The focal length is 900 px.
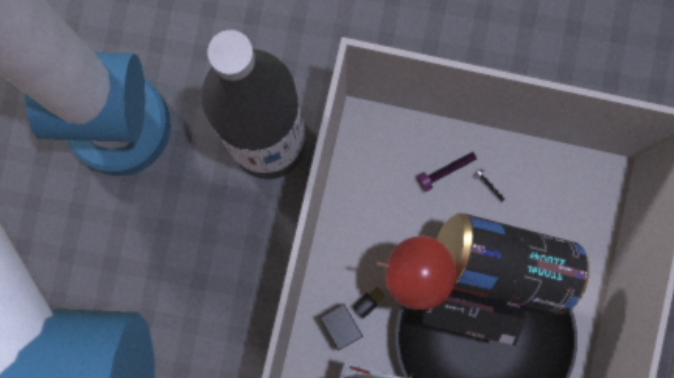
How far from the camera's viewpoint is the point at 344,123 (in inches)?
35.77

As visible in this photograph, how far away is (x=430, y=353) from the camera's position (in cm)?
86.6

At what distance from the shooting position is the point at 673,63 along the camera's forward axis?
91.7 cm

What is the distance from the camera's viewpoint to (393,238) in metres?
0.89

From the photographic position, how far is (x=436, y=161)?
2.959 ft

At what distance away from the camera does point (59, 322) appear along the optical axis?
0.30 metres

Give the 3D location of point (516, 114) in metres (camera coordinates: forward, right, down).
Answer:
(0.840, 0.164, -0.068)

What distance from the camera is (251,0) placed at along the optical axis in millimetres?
932

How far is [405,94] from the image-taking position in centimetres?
85.7

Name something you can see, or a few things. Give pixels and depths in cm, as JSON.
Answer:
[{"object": "bottle", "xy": [252, 106], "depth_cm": 68.3}, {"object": "block", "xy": [341, 327], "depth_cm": 83.7}, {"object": "can", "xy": [516, 263], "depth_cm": 75.9}]
